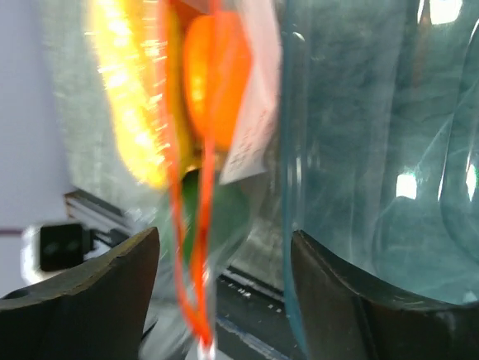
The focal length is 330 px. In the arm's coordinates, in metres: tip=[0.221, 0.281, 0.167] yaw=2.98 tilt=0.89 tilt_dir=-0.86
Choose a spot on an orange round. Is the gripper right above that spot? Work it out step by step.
Orange round: pixel (230, 60)
Going straight down, the gripper lands at: (364, 170)
Offset right in the image: about -0.033 m
Offset up in the image: about 0.078 m
Image right, in the arm's axes = (cos(yaw), sin(yaw)) = (cos(2.98), sin(2.98)) = (-0.987, 0.161)
Image up, in the arm's axes = (-sin(yaw), cos(yaw)) = (-0.161, -0.987)
Move = offset right * image right + offset up * image up = -0.033 * (-0.987, 0.161) + 0.078 * (-0.161, -0.987) = (0.020, -0.082) m
Target = tip + move = (0.221, 0.281) + (0.020, -0.082) = (0.241, 0.199) m
Distance to move = sqrt(0.020^2 + (-0.082)^2) = 0.084 m
Lined up (within 0.02 m)? 0.084 >= 0.02, so no
